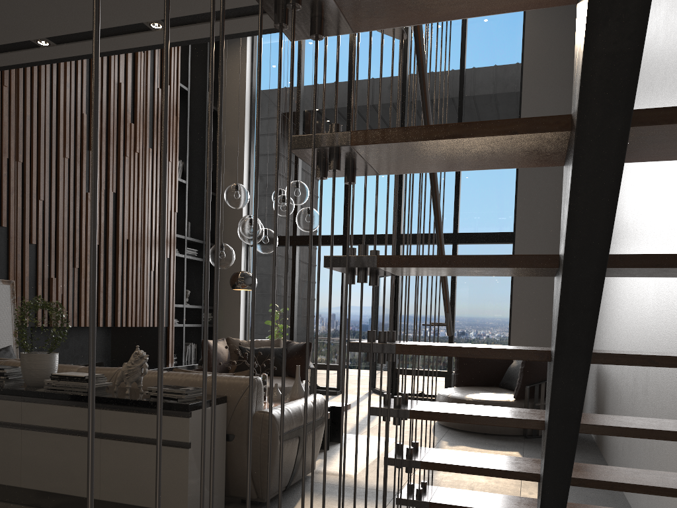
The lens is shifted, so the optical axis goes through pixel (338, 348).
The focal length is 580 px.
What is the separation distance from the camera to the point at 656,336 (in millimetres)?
3304

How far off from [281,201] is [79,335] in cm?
361

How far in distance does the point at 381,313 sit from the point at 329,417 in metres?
4.60

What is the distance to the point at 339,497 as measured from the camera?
54.4 inches

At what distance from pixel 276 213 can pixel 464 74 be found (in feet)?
27.7

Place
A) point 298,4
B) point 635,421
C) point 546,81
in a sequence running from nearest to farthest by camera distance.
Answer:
point 298,4 < point 635,421 < point 546,81

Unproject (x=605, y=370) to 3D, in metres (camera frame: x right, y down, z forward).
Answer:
(2.53, 0.21, 5.50)

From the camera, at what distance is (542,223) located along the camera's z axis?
800 centimetres

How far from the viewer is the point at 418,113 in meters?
8.75

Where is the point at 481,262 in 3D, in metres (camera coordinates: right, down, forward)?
(0.33, -0.20, 1.33)

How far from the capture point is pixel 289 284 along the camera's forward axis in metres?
9.52

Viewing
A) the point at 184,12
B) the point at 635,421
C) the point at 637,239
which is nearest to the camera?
the point at 635,421

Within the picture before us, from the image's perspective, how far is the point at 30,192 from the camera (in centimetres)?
581

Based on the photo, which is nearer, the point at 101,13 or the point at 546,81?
the point at 101,13

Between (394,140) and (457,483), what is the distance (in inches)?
138

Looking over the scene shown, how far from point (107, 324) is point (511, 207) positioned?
5737 mm

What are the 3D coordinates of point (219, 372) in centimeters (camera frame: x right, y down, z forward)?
(-150, 30, 733)

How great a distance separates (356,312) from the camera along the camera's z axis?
89.4ft

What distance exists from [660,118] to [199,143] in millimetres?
9011

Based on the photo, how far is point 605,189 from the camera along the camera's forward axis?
0.95 m

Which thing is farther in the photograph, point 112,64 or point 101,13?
point 112,64

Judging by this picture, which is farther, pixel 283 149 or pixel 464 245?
pixel 283 149

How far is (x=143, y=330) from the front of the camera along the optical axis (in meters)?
7.85
